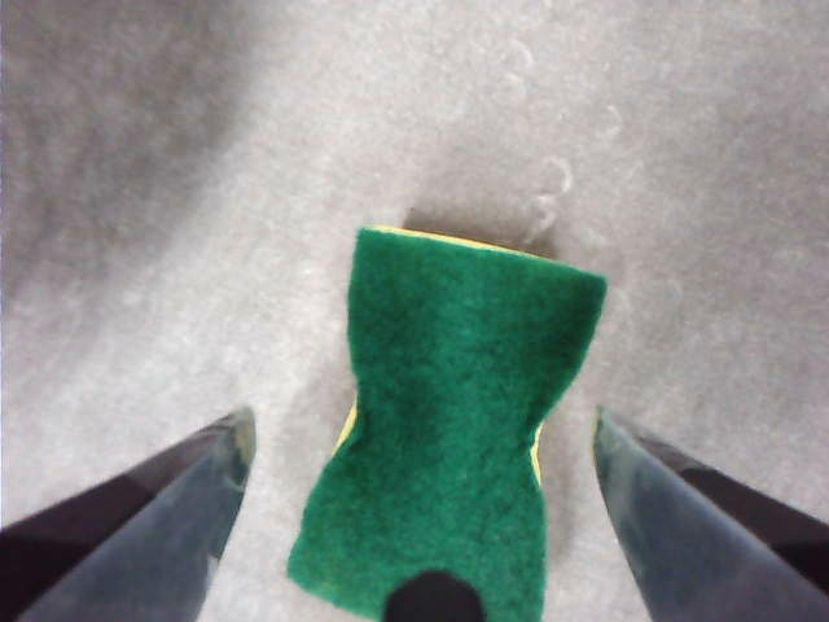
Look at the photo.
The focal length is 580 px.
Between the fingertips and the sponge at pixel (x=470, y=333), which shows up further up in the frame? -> the sponge at pixel (x=470, y=333)
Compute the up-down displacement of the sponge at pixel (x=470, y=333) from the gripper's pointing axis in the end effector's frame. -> 1.2 centimetres up
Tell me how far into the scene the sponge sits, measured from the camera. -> ~15.2 centimetres
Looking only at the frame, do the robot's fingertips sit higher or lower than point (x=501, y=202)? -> lower
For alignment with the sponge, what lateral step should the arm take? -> 1.2 centimetres right
